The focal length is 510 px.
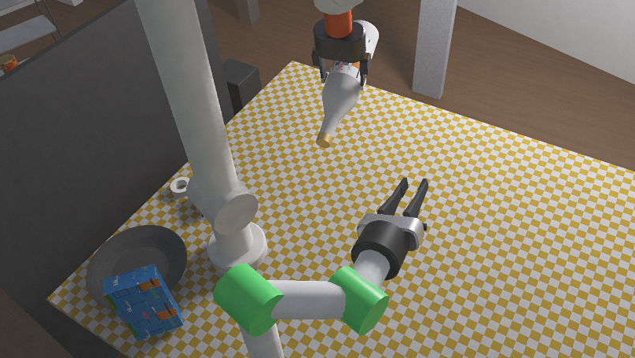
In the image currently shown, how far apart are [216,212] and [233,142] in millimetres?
486

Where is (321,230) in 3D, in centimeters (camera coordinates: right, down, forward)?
(1.0, 12.1, 120.3)

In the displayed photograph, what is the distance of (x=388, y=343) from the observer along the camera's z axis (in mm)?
1010

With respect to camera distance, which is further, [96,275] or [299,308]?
[96,275]

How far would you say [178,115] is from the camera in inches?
32.55

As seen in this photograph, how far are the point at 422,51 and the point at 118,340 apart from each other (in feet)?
7.103

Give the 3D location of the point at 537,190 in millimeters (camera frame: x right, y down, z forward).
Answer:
(537, 29, 1244)

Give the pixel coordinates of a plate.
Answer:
[136,255]

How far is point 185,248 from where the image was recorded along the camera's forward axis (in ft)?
3.812

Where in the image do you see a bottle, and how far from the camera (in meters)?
(343, 89), 1.029 meters

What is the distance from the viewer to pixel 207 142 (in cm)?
86.8

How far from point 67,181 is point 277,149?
24.55 inches

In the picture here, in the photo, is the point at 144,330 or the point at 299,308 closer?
the point at 299,308

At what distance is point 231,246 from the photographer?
1093 millimetres

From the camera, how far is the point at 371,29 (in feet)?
3.633

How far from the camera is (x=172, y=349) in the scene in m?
1.028

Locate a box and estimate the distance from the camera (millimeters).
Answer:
(142,301), 957 millimeters

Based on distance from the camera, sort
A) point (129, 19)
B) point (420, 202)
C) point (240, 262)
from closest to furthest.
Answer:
point (420, 202) < point (240, 262) < point (129, 19)

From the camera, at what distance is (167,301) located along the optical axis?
0.984m

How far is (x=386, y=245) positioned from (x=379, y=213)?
0.310ft
